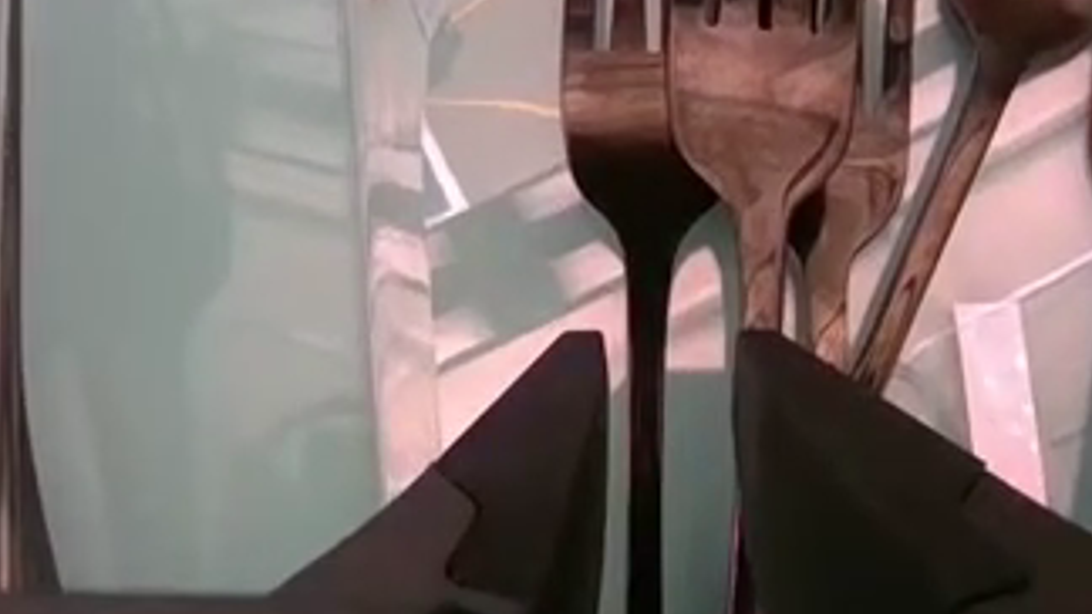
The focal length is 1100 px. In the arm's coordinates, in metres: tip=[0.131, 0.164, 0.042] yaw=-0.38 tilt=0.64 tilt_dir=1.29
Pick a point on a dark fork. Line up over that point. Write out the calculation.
Dark fork: pixel (645, 193)
Spot straight below the gripper: (660, 408)
Error right in the picture ~ -0.002 m
Error up in the picture ~ 0.028 m
Picture right, in the arm's axes = (cos(yaw), sin(yaw)) = (cos(-0.38), sin(-0.38)) = (0.929, -0.371)
Picture up, in the arm's axes = (-sin(yaw), cos(yaw)) = (0.371, 0.929)
Move = error right * picture right + error up * picture up = -0.002 * (0.929, -0.371) + 0.028 * (0.371, 0.929) = (0.009, 0.027) m
New position = tip + move = (0.131, 0.164) + (0.009, 0.027) = (0.140, 0.191) m
Length of the move = sqrt(0.009**2 + 0.027**2) = 0.028 m
Lined up to begin with (within 0.02 m)? 0.028 >= 0.02, so no
